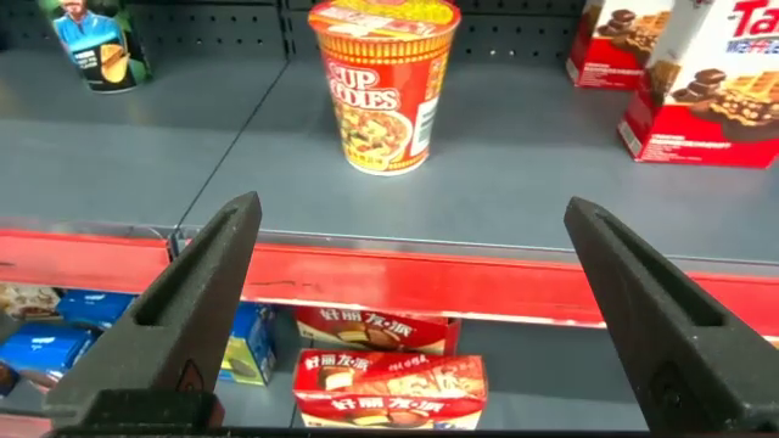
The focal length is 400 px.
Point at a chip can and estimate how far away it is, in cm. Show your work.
Pixel: (99, 44)
Endpoints: (67, 54), (130, 21)
Apparent size = √((130 − 67)² + (54 − 21)²) = 71 px
True size ≈ 6.8 cm
Distance = focal length × true size / apparent size = 400 × 6.8 / 71 = 38.3 cm
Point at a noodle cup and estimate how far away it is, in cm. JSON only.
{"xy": [384, 84], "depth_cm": 24.9}
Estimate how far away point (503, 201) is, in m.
0.28
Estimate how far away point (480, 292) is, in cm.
24.6
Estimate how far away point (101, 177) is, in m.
0.32
